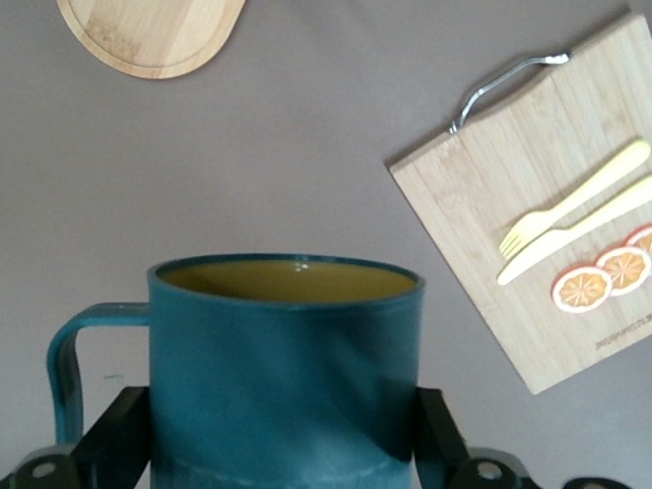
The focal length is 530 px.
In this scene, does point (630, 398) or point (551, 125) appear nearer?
point (551, 125)

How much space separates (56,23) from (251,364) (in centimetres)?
39.4

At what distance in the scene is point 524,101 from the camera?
0.446 meters

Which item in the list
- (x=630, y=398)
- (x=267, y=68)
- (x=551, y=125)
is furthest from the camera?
(x=630, y=398)

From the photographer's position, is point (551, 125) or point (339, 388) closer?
point (339, 388)

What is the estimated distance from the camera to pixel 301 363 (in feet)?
0.374

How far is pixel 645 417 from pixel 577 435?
3.40 inches

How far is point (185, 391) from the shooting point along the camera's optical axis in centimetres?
12.1

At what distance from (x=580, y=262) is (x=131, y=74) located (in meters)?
0.450

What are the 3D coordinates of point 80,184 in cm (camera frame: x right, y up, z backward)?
(-21.6, 5.3, -45.7)

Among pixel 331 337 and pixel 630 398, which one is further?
pixel 630 398

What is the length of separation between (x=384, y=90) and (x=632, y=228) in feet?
0.921

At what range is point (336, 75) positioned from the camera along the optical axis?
0.437m

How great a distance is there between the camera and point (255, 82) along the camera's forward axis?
1.418ft

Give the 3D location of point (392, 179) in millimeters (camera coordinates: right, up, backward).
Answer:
(61, 60, -485)

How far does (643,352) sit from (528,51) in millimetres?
386

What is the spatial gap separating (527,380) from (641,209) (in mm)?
221

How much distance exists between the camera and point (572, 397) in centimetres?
63.7

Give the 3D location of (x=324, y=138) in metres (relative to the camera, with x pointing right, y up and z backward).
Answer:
(-0.002, 0.093, -0.461)

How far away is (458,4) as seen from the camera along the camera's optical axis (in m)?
0.421

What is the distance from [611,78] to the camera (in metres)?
0.444

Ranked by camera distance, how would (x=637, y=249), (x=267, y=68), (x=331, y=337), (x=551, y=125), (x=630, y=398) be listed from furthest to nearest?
(x=630, y=398)
(x=637, y=249)
(x=551, y=125)
(x=267, y=68)
(x=331, y=337)

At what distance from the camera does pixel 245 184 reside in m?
0.473
